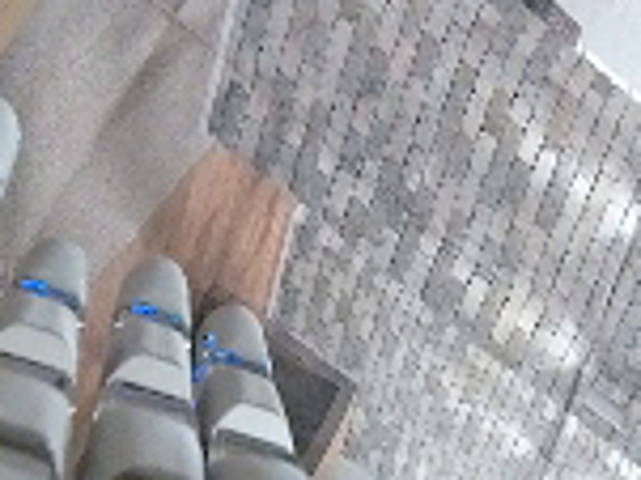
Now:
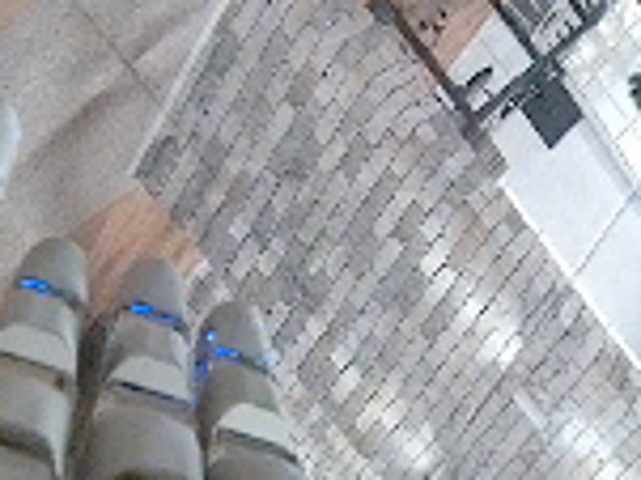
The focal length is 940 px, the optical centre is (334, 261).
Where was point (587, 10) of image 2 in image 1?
out of view
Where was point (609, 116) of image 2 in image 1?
out of view
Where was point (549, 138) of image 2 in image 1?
out of view
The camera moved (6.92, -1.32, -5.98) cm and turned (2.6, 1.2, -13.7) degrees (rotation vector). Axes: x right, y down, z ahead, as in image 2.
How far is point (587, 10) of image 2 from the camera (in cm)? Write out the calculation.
In image 1: out of view, so can't triangulate
Estimated depth ≈ 99.4 cm
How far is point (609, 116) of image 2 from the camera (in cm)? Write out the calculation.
In image 1: out of view, so can't triangulate
Estimated depth ≈ 98.3 cm
